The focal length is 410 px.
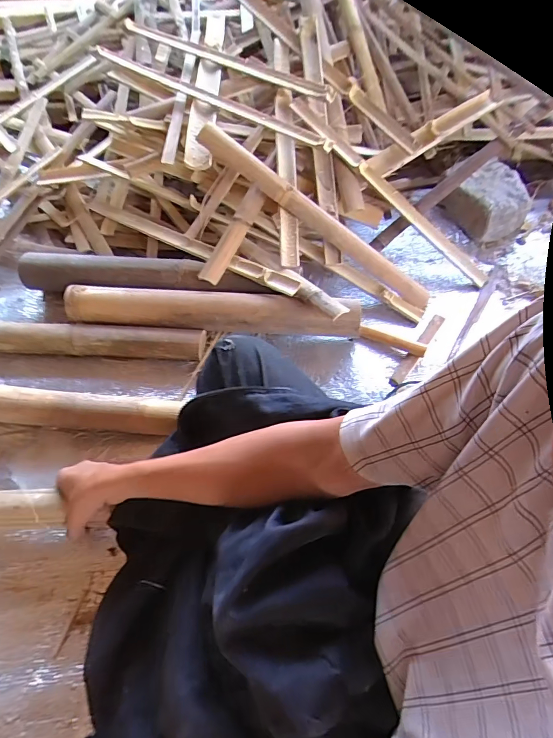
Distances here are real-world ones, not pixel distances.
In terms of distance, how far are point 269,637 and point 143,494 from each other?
0.760 ft

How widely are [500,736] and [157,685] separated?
1.039ft

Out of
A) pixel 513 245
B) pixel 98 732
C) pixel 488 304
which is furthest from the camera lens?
pixel 513 245

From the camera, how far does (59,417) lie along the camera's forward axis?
0.66 metres

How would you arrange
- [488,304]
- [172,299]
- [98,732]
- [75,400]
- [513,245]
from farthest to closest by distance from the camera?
[513,245], [488,304], [172,299], [75,400], [98,732]

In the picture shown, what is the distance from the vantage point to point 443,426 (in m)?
0.32

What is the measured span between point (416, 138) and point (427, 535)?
782 millimetres

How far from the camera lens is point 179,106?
0.80 metres

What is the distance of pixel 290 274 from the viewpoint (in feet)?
2.38

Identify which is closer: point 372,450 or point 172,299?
point 372,450

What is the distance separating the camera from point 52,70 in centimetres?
99.7

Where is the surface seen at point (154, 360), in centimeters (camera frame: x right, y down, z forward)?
(-21.9, -1.6, 74.5)

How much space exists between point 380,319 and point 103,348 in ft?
1.67

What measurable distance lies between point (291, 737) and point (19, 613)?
426mm

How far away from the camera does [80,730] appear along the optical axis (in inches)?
19.52

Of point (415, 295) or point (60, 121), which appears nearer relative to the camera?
point (415, 295)

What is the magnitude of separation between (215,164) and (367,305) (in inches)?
16.29

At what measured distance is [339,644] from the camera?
36.8cm

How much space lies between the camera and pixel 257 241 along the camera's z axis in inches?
31.63

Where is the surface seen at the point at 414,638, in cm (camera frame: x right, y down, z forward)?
(12.0, 23.5, 36.1)

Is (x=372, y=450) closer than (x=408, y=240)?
Yes

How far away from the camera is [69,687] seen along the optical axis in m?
0.52

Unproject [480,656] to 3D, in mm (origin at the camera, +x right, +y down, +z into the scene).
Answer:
(154, 218, 314)
